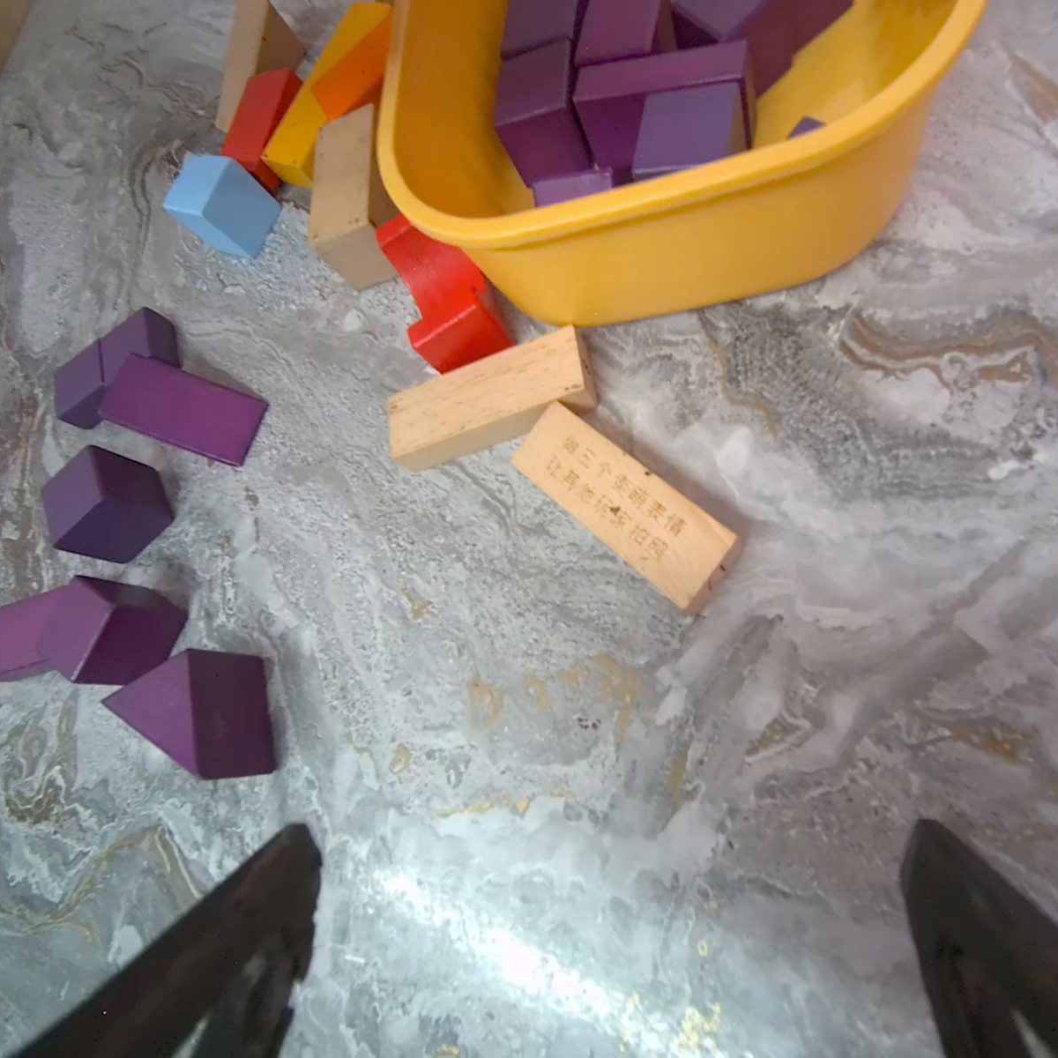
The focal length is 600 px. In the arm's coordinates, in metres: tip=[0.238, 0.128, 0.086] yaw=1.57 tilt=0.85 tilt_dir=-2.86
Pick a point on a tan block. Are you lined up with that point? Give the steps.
Tan block: at (644, 519)
Going straight down, the gripper lands at: (688, 814)
Error right in the picture ≈ -0.006 m
Error up in the picture ≈ 0.075 m
Picture right, in the arm's axes = (cos(yaw), sin(yaw)) = (cos(1.57), sin(1.57)) = (0.001, 1.000)
Picture up, in the arm's axes = (-sin(yaw), cos(yaw)) = (-1.000, 0.001)
Move = error right × picture right + error up × picture up = -0.006 × (0.001, 1.000) + 0.075 × (-1.000, 0.001) = (-0.075, -0.006) m
Goal = tip + move = (0.238, 0.128) + (-0.075, -0.006) = (0.163, 0.122) m
Distance to move = √((-0.075)² + (-0.006)²) = 0.075 m
Lined up (within 0.02 m)? 0.075 ≥ 0.02, so no
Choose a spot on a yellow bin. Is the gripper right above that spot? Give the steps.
Yellow bin: at (733, 229)
Going straight down, the gripper lands at: (688, 814)
Error right in the picture ≈ 0.027 m
Error up in the picture ≈ 0.136 m
Picture right, in the arm's axes = (cos(yaw), sin(yaw)) = (cos(1.57), sin(1.57)) = (0.001, 1.000)
Picture up, in the arm's axes = (-sin(yaw), cos(yaw)) = (-1.000, 0.001)
Move = error right × picture right + error up × picture up = 0.027 × (0.001, 1.000) + 0.136 × (-1.000, 0.001) = (-0.136, 0.027) m
Goal = tip + move = (0.238, 0.128) + (-0.136, 0.027) = (0.102, 0.155) m
Distance to move = √((-0.136)² + 0.027²) = 0.139 m
Lined up (within 0.02 m)? 0.139 ≥ 0.02, so no
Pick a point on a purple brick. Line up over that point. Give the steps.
Purple brick: at (197, 707)
Going straight down, the gripper lands at: (688, 814)
Error right in the picture ≈ -0.153 m
Error up in the picture ≈ 0.026 m
Picture right, in the arm's axes = (cos(yaw), sin(yaw)) = (cos(1.57), sin(1.57)) = (0.001, 1.000)
Picture up, in the arm's axes = (-sin(yaw), cos(yaw)) = (-1.000, 0.001)
Move = error right × picture right + error up × picture up = -0.153 × (0.001, 1.000) + 0.026 × (-1.000, 0.001) = (-0.026, -0.153) m
Goal = tip + move = (0.238, 0.128) + (-0.026, -0.153) = (0.212, -0.025) m
Distance to move = √((-0.026)² + (-0.153)²) = 0.155 m
Lined up to begin with (within 0.02 m)? 0.155 ≥ 0.02, so no
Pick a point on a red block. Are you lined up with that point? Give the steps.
Red block: at (274, 85)
Going straight down, the gripper lands at: (688, 814)
Error right in the picture ≈ -0.193 m
Error up in the picture ≈ 0.309 m
Picture right, in the arm's axes = (cos(yaw), sin(yaw)) = (cos(1.57), sin(1.57)) = (0.001, 1.000)
Picture up, in the arm's axes = (-sin(yaw), cos(yaw)) = (-1.000, 0.001)
Move = error right × picture right + error up × picture up = -0.193 × (0.001, 1.000) + 0.309 × (-1.000, 0.001) = (-0.309, -0.193) m
Goal = tip + move = (0.238, 0.128) + (-0.309, -0.193) = (-0.071, -0.065) m
Distance to move = √((-0.309)² + (-0.193)²) = 0.364 m
Lined up (within 0.02 m)? 0.364 ≥ 0.02, so no
